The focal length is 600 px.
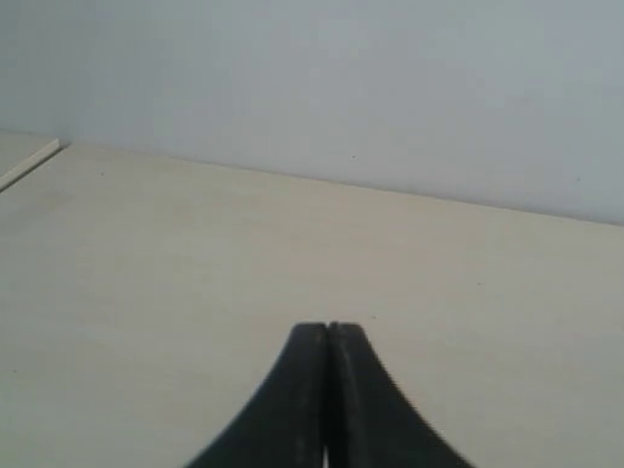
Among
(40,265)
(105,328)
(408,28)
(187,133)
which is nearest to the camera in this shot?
(105,328)

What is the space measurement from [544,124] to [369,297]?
31.1 centimetres

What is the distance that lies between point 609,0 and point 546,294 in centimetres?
30.1

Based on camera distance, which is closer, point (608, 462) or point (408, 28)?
point (608, 462)

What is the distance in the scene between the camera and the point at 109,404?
382 mm

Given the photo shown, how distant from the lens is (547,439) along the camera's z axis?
386 mm

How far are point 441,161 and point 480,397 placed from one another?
1.129 ft

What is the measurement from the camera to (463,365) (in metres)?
0.442

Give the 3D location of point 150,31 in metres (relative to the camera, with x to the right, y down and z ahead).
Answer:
(-0.178, -0.224, 0.659)

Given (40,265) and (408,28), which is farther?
(408,28)

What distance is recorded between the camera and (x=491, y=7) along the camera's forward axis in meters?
0.599

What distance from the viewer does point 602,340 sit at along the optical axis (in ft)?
1.587

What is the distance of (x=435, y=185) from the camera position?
27.97 inches

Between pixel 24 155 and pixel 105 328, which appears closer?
pixel 105 328

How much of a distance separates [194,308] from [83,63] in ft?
1.234

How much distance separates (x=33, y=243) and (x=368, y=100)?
1.208 ft

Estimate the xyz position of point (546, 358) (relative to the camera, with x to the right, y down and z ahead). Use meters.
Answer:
(0.177, 0.094, 0.456)

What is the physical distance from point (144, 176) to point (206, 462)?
642 mm

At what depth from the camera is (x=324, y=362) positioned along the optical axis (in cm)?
9.9

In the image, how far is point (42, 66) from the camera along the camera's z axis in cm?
70.2

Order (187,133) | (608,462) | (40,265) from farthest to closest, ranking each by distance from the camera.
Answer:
(187,133) > (40,265) > (608,462)

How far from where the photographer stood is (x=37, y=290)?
0.478 m

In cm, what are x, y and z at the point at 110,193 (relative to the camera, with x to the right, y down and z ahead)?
(-21.1, -4.3, 63.5)
